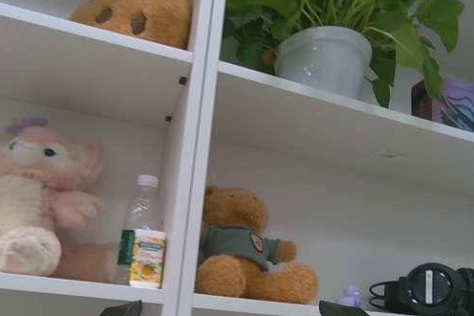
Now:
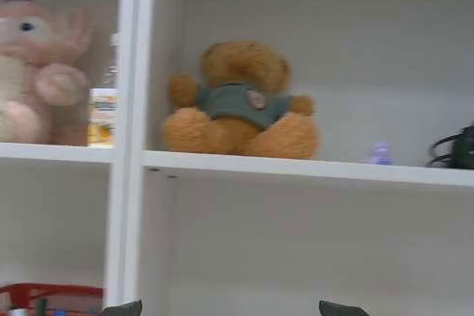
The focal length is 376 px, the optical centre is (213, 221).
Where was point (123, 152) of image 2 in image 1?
[176, 295]
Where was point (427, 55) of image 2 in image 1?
[359, 213]
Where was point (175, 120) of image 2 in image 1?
[217, 266]
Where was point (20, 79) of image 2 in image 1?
[38, 202]
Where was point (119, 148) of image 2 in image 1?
[171, 290]
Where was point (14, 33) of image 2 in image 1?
[37, 158]
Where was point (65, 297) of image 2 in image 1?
out of view
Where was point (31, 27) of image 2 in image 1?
[53, 153]
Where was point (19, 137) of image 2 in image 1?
[52, 267]
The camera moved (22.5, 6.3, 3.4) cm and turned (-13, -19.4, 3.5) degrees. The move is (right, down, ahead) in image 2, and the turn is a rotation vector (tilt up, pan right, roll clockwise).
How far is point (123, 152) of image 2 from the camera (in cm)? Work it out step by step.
In image 1: (176, 295)
Lens distortion: small
Corrected for the turn = (176, 295) rotated by (13, 19.4, -3.5) degrees = (307, 207)
Disparity in x = 307 - 123 = 184 px
Pixels from centre = 307 - 213 = 94 px
Depth = (focal length * move right - pixels from centre * move ahead) / disparity = (376 * 22.5 - 94 * 3.4) / 184 = (8460 - 319.6) / 184 = 8140.4 / 184 = 44.2 cm
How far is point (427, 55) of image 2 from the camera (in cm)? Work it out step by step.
In image 1: (359, 213)
Lens distortion: small
Corrected for the turn = (359, 213) rotated by (13, 19.4, -3.5) degrees = (542, 96)
Disparity in x = 542 - 427 = 115 px
Pixels from centre = 542 - 213 = 329 px
Depth = (focal length * move right - pixels from centre * move ahead) / disparity = (376 * 22.5 - 329 * 3.4) / 115 = (8460 - 1118.6) / 115 = 7341.4 / 115 = 63.8 cm
